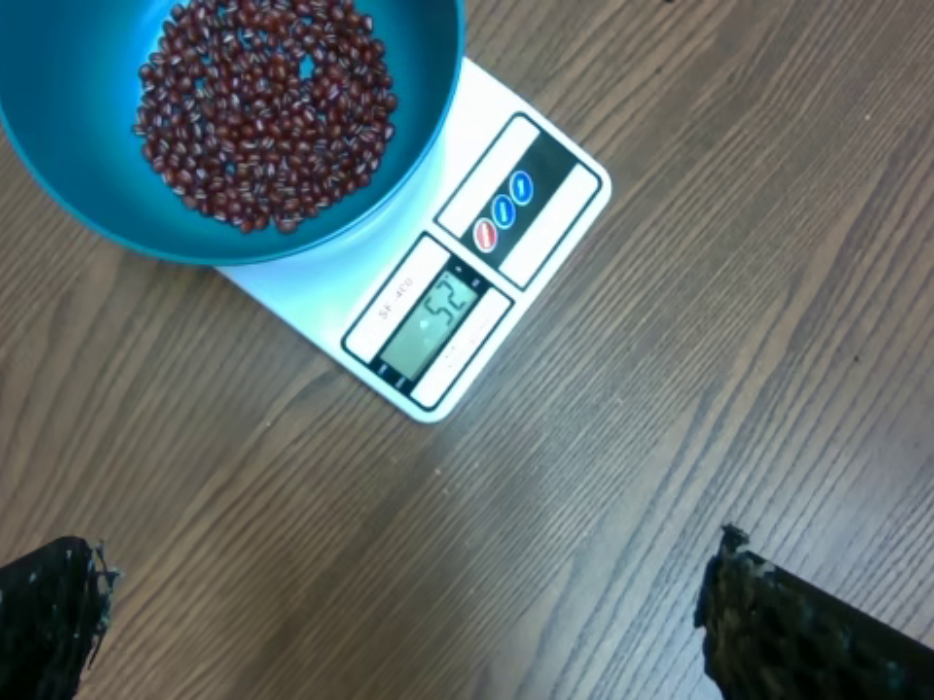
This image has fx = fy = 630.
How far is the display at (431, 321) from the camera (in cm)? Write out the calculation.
Physical size ~ 5.2 cm
Opposite edges: (396, 370), (461, 283)
Apparent size = sqrt((461 - 396)**2 + (370 - 283)**2) = 109 px
Distance = focal length * physical size / apparent size = 630 * 5.2 / 109 = 30.1 cm
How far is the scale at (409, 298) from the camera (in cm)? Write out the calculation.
Physical size ~ 15.2 cm
Opposite edges: (327, 351), (521, 98)
Apparent size = sqrt((521 - 327)**2 + (351 - 98)**2) = 319 px
Distance = focal length * physical size / apparent size = 630 * 15.2 / 319 = 30.0 cm
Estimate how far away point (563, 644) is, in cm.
31.3
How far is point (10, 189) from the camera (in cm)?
31.8
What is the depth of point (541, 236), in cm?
30.4
